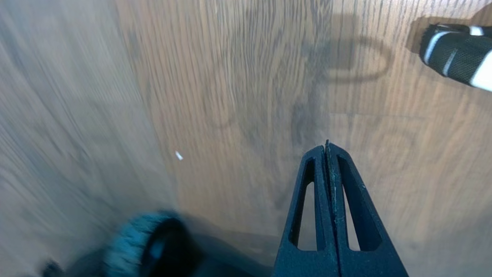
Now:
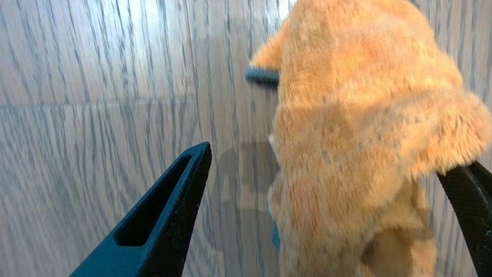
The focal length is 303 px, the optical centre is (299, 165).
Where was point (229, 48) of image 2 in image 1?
out of view
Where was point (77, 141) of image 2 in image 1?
out of view
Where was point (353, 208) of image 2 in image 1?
out of view
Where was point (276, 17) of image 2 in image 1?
out of view
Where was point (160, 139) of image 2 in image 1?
out of view
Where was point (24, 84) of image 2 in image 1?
out of view
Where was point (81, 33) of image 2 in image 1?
out of view
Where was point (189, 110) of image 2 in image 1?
out of view
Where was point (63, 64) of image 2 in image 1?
out of view
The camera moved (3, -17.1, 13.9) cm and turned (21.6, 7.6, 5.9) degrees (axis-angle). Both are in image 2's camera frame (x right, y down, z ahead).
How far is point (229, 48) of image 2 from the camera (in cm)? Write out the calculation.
Match in image 1: out of view, so can't triangulate
Depth by eye: about 16.1 cm
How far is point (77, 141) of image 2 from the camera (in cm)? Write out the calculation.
Match in image 1: out of view, so can't triangulate
Depth by eye: about 17.1 cm
